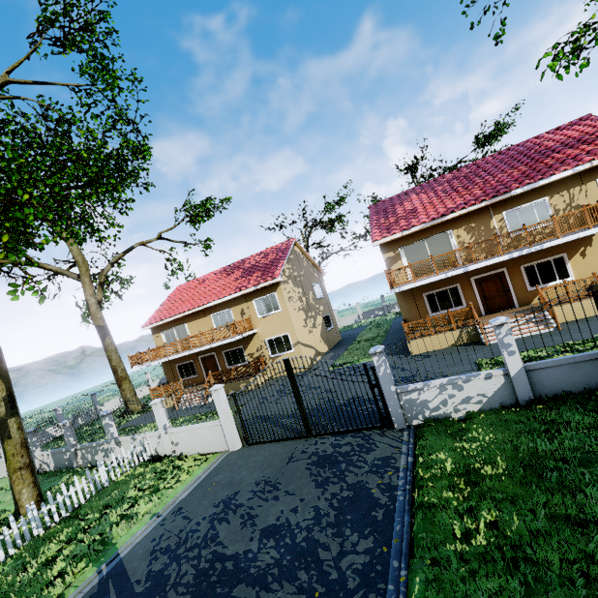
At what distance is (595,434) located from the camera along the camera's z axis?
20.6ft

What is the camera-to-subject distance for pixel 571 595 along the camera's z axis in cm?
375

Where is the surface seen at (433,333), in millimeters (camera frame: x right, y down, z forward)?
(7152, 1843, 16567)

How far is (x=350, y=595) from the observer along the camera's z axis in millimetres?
4784

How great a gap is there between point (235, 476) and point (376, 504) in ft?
16.2

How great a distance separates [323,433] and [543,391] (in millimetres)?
6464

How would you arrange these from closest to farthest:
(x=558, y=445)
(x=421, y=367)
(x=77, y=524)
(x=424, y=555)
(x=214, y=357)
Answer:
(x=424, y=555), (x=558, y=445), (x=77, y=524), (x=421, y=367), (x=214, y=357)

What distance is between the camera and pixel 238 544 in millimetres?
6648

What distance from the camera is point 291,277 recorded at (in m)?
24.0

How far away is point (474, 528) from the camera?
510 centimetres

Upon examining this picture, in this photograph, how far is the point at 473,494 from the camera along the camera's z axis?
5.75m

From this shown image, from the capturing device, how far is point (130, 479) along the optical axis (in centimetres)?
1155

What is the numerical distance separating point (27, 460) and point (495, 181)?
25.0 m

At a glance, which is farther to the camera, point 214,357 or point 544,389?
point 214,357

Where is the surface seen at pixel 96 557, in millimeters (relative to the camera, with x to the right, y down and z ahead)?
(-5135, 6554, 7794)

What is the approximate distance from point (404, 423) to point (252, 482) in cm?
486

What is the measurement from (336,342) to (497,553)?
24.3 m

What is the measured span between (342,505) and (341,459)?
191cm

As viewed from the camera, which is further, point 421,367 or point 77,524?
point 421,367

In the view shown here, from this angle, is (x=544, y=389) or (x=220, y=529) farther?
(x=544, y=389)

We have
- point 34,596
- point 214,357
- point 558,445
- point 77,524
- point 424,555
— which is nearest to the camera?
point 424,555

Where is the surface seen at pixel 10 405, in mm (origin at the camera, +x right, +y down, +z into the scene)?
(-10865, 4024, 11586)

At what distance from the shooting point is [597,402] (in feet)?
23.8
